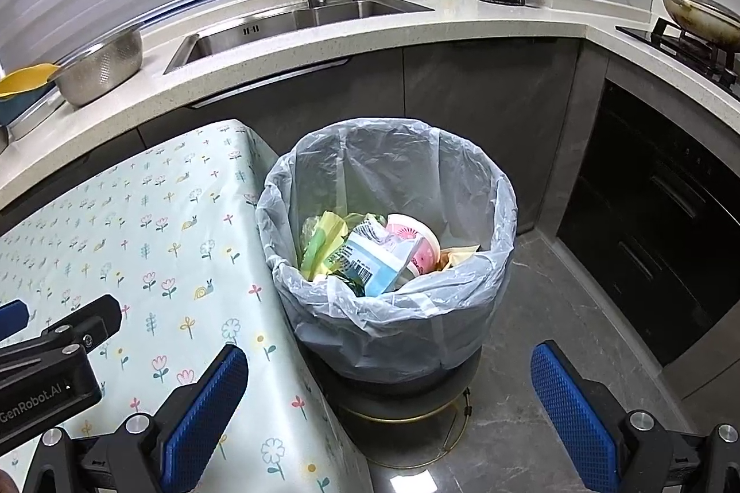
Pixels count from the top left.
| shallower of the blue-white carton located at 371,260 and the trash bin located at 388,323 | The trash bin |
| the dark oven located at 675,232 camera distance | 0.67 meters |
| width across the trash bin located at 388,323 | 0.21 meters |
